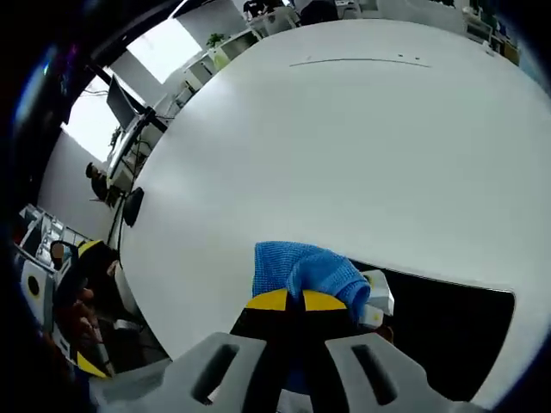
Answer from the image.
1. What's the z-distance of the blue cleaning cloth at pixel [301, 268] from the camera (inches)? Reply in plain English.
Roughly 4.3 inches from the viewpoint.
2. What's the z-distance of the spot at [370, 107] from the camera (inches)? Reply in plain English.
7.2 inches, roughly.
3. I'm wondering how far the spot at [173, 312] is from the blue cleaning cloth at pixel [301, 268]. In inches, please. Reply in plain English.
Somewhere around 8.2 inches.
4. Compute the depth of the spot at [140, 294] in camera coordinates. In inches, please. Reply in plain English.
Approximately 9.1 inches.
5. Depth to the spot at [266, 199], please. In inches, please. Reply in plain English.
About 7.5 inches from the camera.
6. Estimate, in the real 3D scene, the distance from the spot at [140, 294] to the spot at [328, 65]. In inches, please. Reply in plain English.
That's roughly 22.3 inches.
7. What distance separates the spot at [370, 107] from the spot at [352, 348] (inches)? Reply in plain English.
About 9.4 inches, straight-line.
